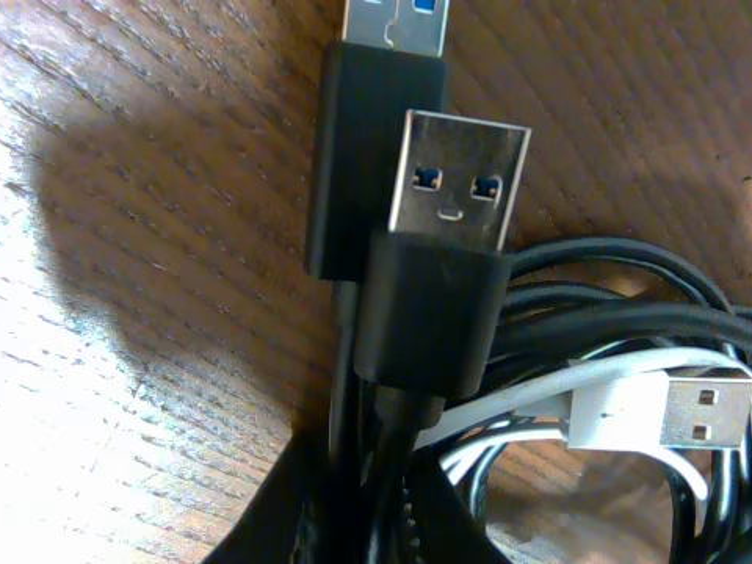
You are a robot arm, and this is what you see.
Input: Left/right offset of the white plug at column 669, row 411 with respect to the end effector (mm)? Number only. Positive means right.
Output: 41
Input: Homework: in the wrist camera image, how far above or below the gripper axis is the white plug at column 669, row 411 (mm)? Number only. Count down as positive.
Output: -28
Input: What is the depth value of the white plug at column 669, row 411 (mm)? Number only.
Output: 65
